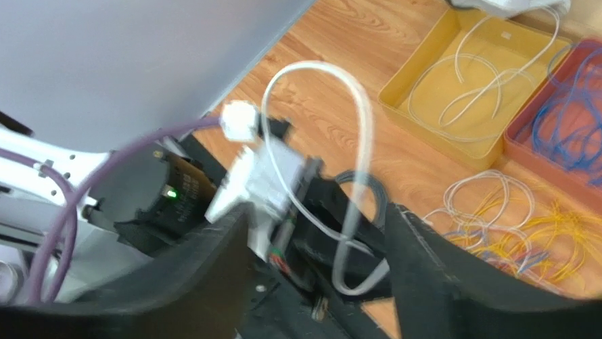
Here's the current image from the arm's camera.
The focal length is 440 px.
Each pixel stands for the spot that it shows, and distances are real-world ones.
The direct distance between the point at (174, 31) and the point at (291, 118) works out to 24.5 cm.
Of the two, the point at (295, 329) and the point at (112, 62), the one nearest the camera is the point at (295, 329).
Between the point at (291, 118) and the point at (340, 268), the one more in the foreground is the point at (340, 268).
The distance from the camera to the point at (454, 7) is 61.0 cm.
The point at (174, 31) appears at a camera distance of 74.0 cm.
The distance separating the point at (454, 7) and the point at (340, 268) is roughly 48.0 cm.
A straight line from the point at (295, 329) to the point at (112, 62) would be 50.3 cm long.
